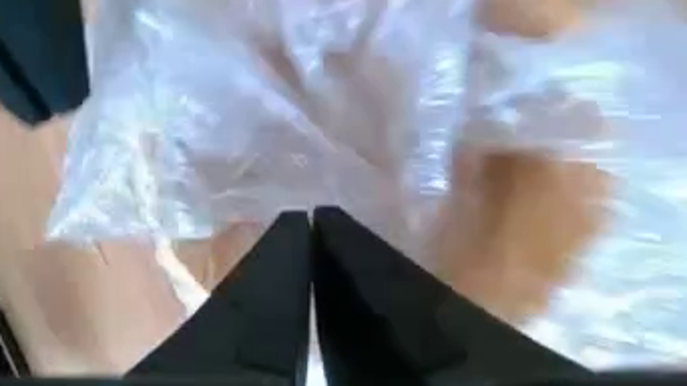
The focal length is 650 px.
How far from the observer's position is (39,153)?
0.766 feet

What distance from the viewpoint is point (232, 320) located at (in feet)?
0.220

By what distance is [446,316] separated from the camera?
71 mm

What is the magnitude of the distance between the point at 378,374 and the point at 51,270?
0.209 m

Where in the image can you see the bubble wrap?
(300, 177)

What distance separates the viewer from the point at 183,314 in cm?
24.2

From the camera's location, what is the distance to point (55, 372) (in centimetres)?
25.7

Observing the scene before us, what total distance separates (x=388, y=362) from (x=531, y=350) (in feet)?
0.046

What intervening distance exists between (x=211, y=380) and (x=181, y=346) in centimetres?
2.8

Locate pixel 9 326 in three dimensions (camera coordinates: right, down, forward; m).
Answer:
(-0.136, 0.055, 0.254)

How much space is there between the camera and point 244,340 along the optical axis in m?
0.063

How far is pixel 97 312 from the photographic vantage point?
24.7 cm

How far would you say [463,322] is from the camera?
0.070 meters

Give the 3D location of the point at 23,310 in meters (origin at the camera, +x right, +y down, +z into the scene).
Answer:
(-0.129, 0.048, 0.252)

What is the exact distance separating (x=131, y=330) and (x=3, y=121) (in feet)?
0.308
